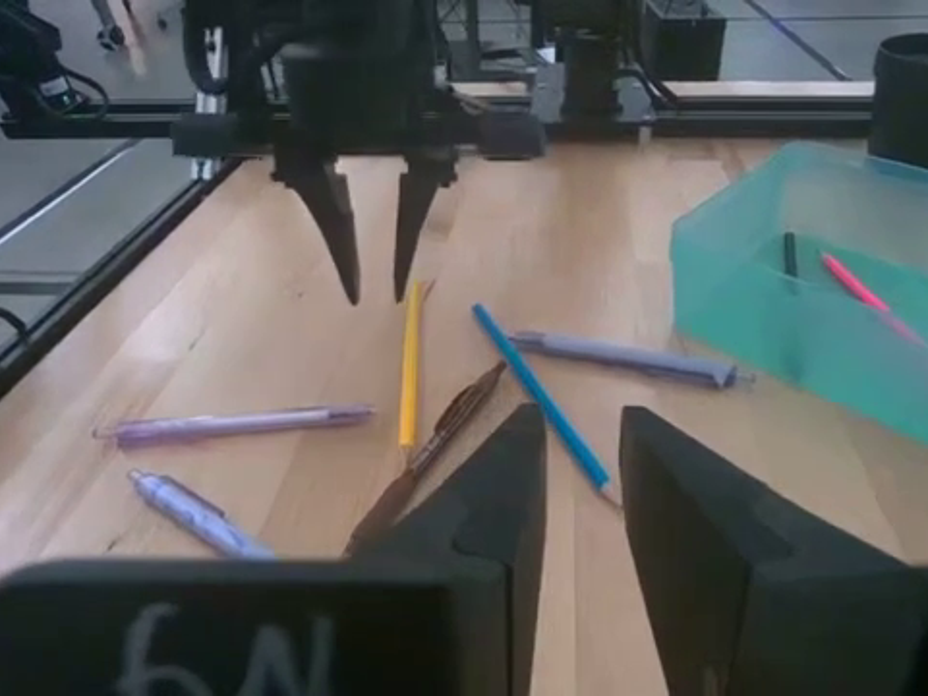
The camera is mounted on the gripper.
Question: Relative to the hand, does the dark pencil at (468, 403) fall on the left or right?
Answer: Left

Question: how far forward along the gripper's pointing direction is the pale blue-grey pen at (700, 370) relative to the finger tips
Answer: Roughly 9.1 inches

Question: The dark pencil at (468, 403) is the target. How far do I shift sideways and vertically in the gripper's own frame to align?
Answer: Left by 1.6 inches / down by 3.7 inches

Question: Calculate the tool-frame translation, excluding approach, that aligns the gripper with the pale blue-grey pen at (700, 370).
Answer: Right by 3.5 inches / down by 3.2 inches

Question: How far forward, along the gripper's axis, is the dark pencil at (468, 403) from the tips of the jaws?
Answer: Roughly 8.5 inches

